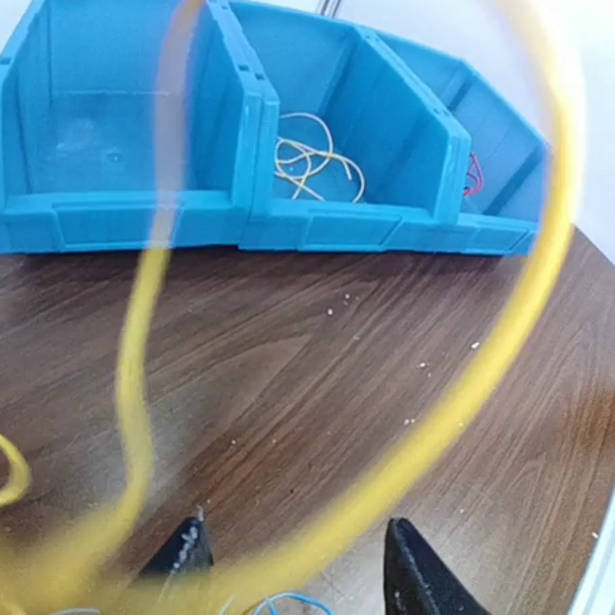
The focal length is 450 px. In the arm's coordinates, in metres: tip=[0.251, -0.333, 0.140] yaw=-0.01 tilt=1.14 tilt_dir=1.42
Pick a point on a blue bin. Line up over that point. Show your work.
Blue bin: pixel (70, 87)
Going straight down, the gripper lands at: (215, 579)
Error right in the image ≈ -0.194 m
Error up in the image ≈ 0.366 m
Image right, in the arm's axes = (cos(yaw), sin(yaw)) = (cos(-0.01), sin(-0.01)) = (1.000, -0.010)
Image up, in the arm's axes = (-sin(yaw), cos(yaw)) = (0.010, 1.000)
Move = error right × image right + error up × image up = -0.194 × (1.000, -0.010) + 0.366 × (0.010, 1.000) = (-0.190, 0.368) m
Goal = tip + move = (0.251, -0.333) + (-0.190, 0.368) = (0.061, 0.035) m
Distance to move = √((-0.190)² + 0.368²) = 0.414 m
Lined up before moving (within 0.02 m)? 0.414 ≥ 0.02, so no
